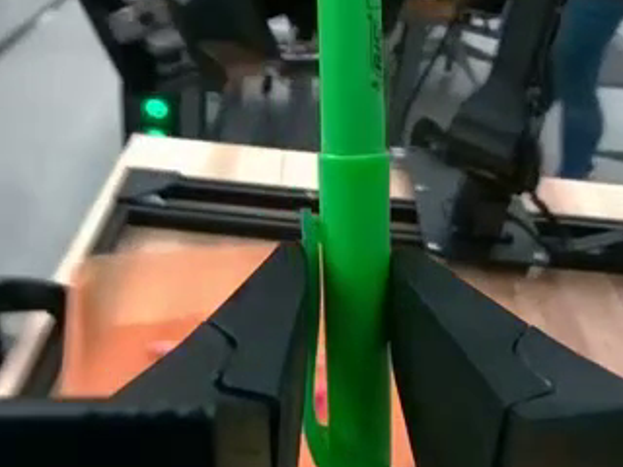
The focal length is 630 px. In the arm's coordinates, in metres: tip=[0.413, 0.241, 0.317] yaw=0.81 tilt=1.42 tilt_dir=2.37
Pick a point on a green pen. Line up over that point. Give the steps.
Green pen: at (349, 232)
Where the gripper would land: (358, 276)
Gap right in the picture ≈ -0.003 m
Gap up in the picture ≈ -0.003 m
Picture right, in the arm's axes = (cos(yaw), sin(yaw)) = (cos(0.81), sin(0.81)) = (0.689, 0.724)
Picture up, in the arm's axes = (-sin(yaw), cos(yaw)) = (-0.724, 0.689)
Move = gap right × picture right + gap up × picture up = -0.003 × (0.689, 0.724) + (-0.003) × (-0.724, 0.689) = (0.000, -0.004) m
Target = tip + move = (0.413, 0.241) + (0.000, -0.004) = (0.413, 0.237) m
Length of the move = √(0.000² + (-0.004)²) = 0.004 m
Lined up before the move (within 0.02 m)? 0.004 < 0.02, so yes
